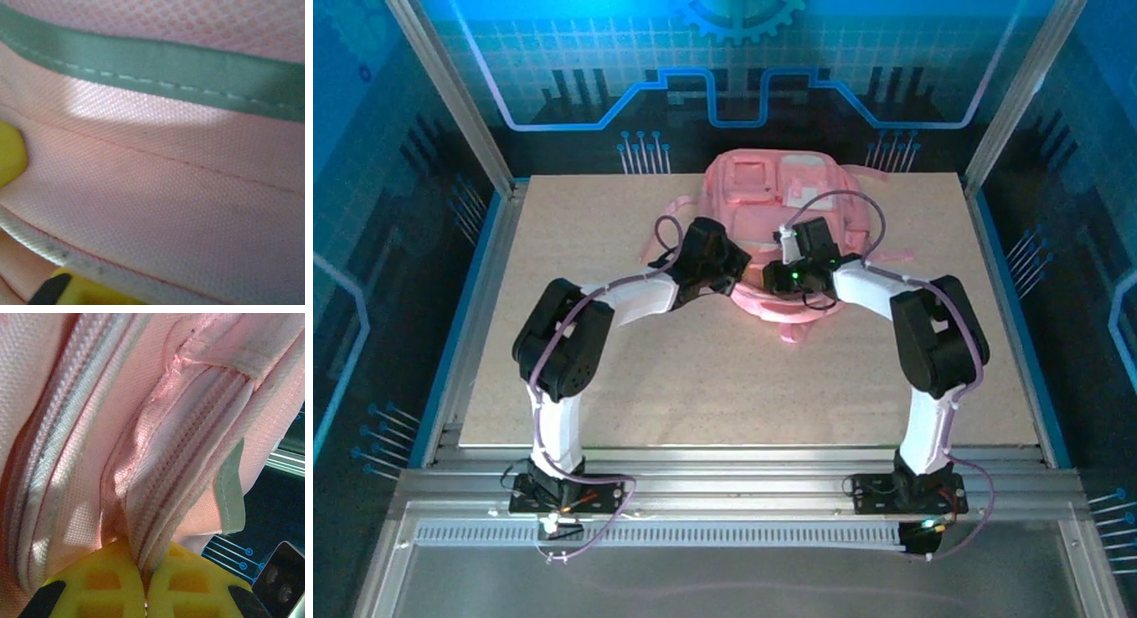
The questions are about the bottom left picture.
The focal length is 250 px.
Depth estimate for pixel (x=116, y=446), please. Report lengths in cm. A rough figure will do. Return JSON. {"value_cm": 8}
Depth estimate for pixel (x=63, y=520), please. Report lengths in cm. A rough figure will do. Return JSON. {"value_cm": 8}
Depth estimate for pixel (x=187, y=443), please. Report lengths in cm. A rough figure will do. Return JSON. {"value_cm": 7}
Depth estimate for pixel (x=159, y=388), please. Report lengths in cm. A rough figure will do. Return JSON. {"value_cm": 8}
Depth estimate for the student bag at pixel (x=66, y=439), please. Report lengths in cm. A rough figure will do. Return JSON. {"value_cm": 7}
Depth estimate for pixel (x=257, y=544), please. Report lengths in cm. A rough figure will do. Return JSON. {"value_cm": 62}
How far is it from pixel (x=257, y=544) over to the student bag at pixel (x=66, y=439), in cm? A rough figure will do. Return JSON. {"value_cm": 65}
